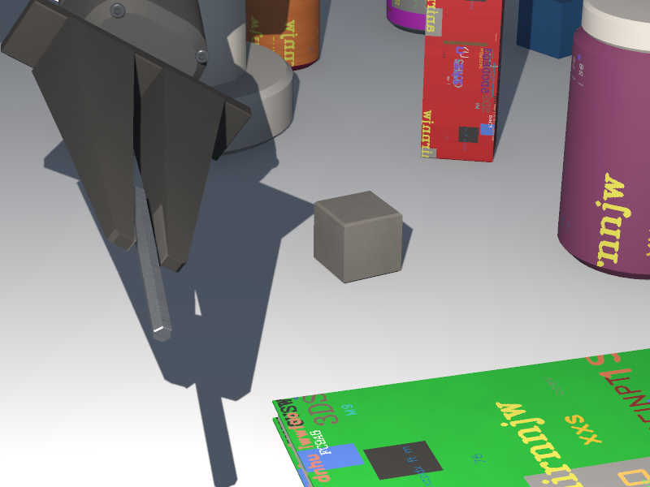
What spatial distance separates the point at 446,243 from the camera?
32.77 inches

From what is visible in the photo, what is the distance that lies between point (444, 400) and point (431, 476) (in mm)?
59

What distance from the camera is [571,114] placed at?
78.9 cm

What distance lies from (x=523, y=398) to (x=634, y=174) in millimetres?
154

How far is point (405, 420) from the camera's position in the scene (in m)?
0.66

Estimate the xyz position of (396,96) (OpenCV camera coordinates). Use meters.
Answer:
(0.048, -0.098, 1.037)

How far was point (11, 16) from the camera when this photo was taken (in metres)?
1.19

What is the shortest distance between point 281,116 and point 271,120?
0.037 feet

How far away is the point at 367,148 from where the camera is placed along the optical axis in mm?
953

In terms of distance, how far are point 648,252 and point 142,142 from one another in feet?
1.13

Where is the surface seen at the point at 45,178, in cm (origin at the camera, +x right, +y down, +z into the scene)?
(-16.2, -3.8, 90.7)

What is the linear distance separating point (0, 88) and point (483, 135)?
1.091 feet

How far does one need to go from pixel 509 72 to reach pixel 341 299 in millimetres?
361

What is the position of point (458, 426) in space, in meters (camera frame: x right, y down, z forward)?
(0.056, 0.076, 0.651)

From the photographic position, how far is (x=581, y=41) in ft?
2.53

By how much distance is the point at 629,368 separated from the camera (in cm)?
69.5

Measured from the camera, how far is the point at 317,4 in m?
1.07

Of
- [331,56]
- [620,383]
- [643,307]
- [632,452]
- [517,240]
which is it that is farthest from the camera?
[331,56]

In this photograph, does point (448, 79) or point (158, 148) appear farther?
point (448, 79)

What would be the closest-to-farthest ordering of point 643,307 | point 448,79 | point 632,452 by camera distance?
point 632,452 < point 643,307 < point 448,79

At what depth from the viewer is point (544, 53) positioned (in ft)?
3.67

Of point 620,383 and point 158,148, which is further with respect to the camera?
point 620,383
